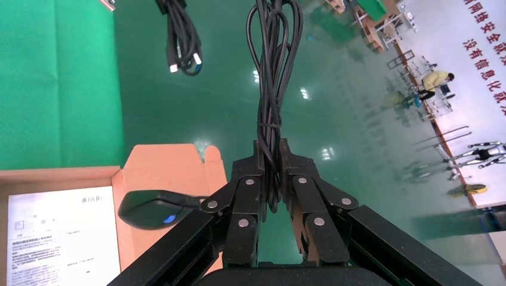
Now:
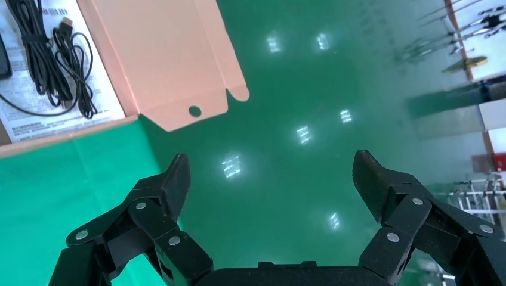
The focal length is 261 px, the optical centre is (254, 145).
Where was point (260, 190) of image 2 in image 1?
out of view
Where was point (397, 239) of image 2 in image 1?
on the gripper
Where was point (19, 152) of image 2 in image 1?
out of view
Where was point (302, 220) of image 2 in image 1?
out of view
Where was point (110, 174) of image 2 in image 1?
out of view
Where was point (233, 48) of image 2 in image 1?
hidden
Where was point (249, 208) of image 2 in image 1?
out of view
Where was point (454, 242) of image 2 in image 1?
on the gripper
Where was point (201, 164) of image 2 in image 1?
out of view
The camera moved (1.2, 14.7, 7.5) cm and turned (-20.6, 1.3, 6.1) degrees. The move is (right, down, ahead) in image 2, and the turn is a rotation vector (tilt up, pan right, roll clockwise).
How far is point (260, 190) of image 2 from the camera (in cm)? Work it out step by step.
Match in image 1: out of view, so can't triangulate
Estimated depth ≈ 60.0 cm
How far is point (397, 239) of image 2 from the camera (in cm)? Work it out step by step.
Match in image 1: it moves with the camera, so can't triangulate
Estimated depth ≈ 8.1 cm
